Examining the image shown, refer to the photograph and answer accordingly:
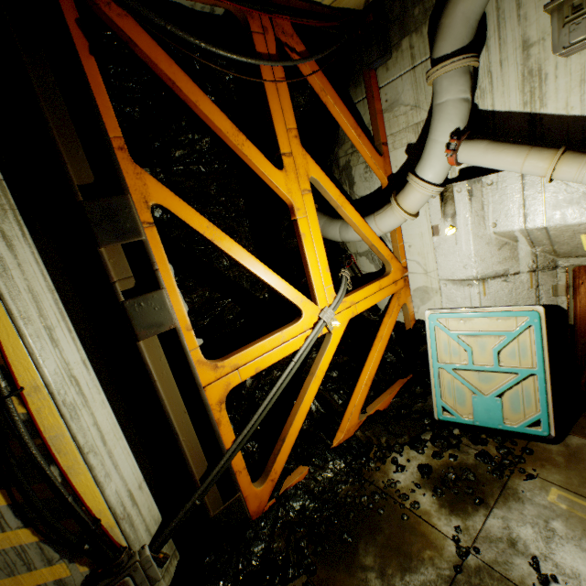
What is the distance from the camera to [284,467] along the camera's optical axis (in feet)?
16.0

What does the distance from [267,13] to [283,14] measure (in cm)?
23

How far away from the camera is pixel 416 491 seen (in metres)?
4.25

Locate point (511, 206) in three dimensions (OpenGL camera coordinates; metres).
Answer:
(3.12, 1.24, -4.19)

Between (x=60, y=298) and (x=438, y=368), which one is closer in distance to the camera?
(x=60, y=298)

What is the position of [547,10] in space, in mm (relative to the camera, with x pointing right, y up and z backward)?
(2834, 3150, -3268)

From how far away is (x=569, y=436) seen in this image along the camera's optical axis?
4461mm

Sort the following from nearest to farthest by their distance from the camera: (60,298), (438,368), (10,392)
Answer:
(10,392), (60,298), (438,368)

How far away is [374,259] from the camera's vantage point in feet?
22.3

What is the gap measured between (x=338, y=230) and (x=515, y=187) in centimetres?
291

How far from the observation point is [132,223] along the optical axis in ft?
10.1

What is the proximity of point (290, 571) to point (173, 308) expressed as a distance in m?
3.56

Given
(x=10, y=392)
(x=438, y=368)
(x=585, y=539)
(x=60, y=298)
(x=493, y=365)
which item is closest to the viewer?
(x=10, y=392)

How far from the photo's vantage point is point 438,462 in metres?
4.59

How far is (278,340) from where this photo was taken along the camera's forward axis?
4.33 metres

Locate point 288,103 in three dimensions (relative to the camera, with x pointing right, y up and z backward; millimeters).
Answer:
(-59, 2743, -4230)

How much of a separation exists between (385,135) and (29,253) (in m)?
5.72

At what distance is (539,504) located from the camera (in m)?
3.69

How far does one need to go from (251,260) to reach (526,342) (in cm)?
427

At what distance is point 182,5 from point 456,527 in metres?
7.57

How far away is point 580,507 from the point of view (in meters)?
3.55

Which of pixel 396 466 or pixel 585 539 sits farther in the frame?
pixel 396 466

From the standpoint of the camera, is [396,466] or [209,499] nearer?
[209,499]
